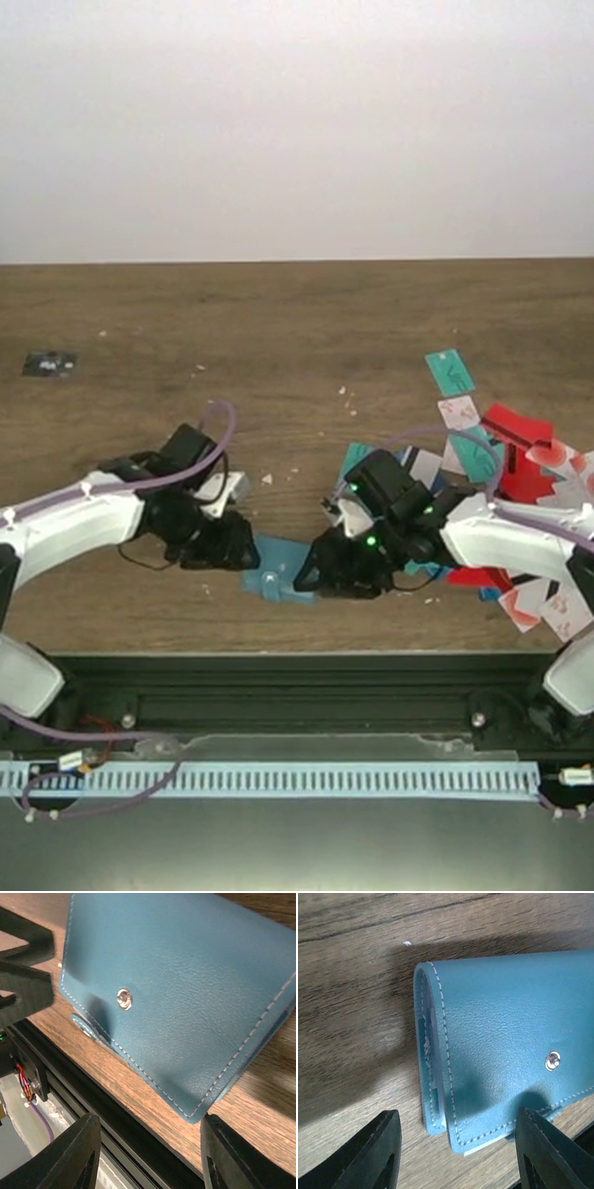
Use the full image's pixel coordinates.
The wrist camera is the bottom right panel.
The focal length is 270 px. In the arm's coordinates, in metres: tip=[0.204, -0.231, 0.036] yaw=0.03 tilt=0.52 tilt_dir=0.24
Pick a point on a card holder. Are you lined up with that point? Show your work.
Card holder: at (529, 1039)
Going straight down, the gripper lands at: (459, 1125)
Offset right in the picture: about 0.026 m
Offset up in the picture: about 0.029 m
Picture right, in the arm's axes = (cos(yaw), sin(yaw)) = (cos(0.03), sin(0.03)) = (1.000, 0.030)
Picture up, in the arm's axes = (-sin(yaw), cos(yaw)) = (-0.030, 1.000)
Move = offset right * picture right + offset up * picture up = 0.026 * (1.000, 0.030) + 0.029 * (-0.030, 1.000) = (0.025, 0.030) m
Target = tip + move = (0.204, -0.231) + (0.025, 0.030) = (0.229, -0.201) m
Length of the move = sqrt(0.025^2 + 0.030^2) = 0.039 m
Lined up (within 0.02 m)? 0.039 >= 0.02, so no
